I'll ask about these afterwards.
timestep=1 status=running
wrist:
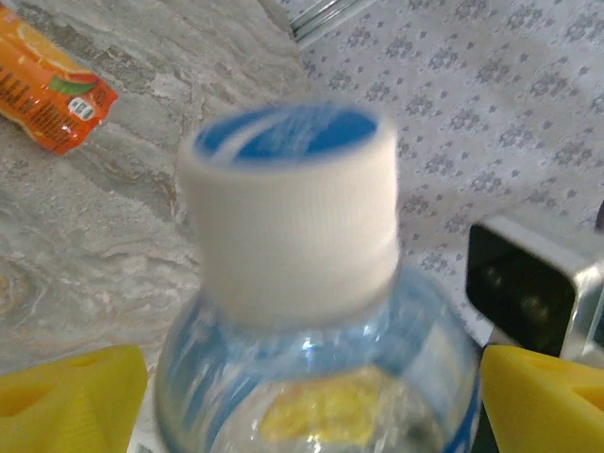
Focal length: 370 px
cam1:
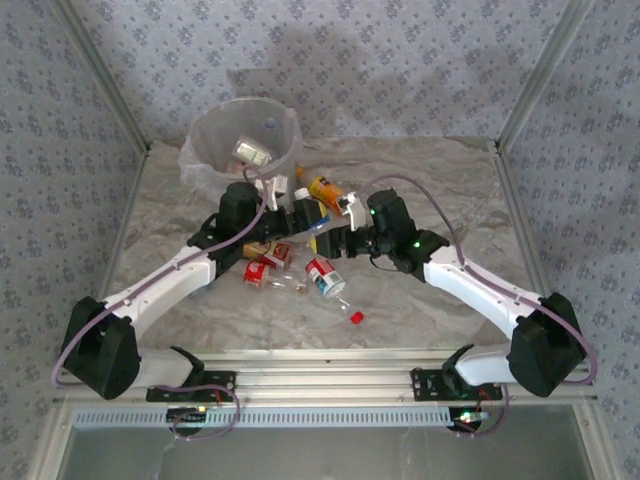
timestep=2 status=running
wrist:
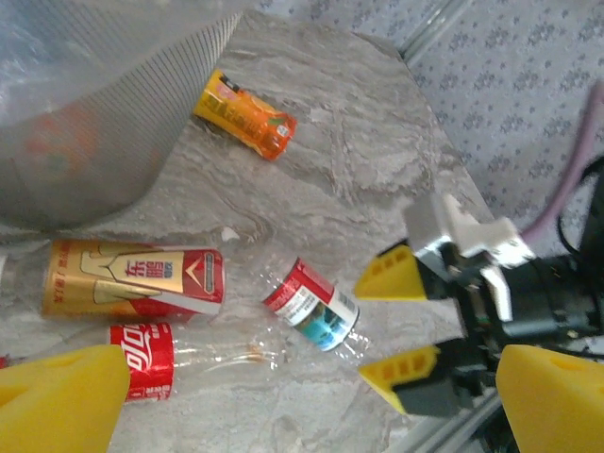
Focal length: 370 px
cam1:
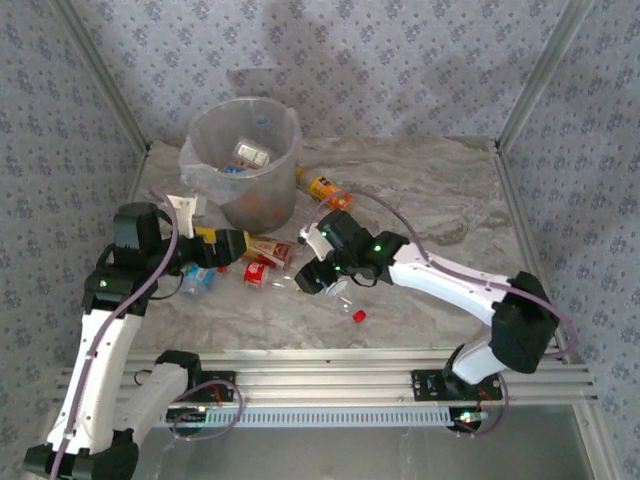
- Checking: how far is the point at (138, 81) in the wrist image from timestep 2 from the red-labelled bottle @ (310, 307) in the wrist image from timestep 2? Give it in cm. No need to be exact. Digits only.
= 26
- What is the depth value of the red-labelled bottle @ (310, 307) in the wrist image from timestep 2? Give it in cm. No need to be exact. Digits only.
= 38
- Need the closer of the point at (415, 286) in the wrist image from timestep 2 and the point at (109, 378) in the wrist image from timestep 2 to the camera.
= point at (109, 378) in the wrist image from timestep 2
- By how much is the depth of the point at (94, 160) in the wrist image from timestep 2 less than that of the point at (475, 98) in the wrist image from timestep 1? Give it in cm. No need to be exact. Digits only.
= 37
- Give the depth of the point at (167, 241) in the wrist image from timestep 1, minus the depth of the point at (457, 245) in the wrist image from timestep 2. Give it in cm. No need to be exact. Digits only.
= 15
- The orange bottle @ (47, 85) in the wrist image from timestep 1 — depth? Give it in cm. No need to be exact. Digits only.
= 24
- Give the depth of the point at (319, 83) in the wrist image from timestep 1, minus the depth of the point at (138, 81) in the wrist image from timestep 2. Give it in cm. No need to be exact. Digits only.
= 57
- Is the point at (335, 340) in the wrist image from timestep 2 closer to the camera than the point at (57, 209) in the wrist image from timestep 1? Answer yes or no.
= No
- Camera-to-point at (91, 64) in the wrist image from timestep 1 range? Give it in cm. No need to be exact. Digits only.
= 33
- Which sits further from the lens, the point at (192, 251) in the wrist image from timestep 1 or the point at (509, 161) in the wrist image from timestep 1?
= point at (509, 161) in the wrist image from timestep 1
